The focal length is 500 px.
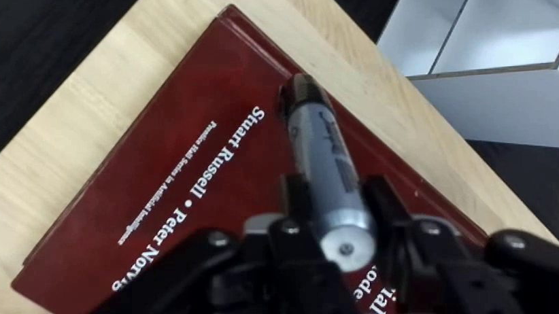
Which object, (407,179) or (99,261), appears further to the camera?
(407,179)

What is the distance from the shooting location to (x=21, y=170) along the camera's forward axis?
0.942ft

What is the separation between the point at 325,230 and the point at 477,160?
11.40 inches

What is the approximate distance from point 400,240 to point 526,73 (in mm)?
785

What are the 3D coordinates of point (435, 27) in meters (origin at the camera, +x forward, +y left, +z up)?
(1.146, -0.347, 0.290)

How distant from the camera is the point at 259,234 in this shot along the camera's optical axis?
0.13 metres

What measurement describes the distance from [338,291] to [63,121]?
24.7cm

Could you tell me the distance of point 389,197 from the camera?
0.15 metres

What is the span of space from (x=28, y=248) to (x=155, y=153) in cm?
10.1

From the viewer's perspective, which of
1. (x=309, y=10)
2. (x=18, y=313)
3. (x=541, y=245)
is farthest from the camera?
(x=309, y=10)

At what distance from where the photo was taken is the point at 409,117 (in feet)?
1.23

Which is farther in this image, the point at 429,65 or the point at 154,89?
the point at 429,65

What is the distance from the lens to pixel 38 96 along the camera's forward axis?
1.05 m

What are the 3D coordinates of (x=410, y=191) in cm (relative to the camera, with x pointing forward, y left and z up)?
(33.2, -8.5, -2.2)

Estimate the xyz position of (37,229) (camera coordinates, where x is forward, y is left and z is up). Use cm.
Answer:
(29.3, 14.7, -4.4)

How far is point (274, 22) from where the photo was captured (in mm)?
332

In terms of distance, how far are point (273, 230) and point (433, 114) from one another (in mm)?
284

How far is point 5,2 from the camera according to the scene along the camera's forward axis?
1009 millimetres

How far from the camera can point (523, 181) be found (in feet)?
5.16

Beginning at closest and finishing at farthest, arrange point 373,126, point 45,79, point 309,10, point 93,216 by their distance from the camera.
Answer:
point 93,216, point 309,10, point 373,126, point 45,79

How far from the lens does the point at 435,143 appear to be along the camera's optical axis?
1.257 feet

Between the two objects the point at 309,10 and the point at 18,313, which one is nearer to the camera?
the point at 18,313

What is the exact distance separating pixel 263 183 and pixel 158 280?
0.20m
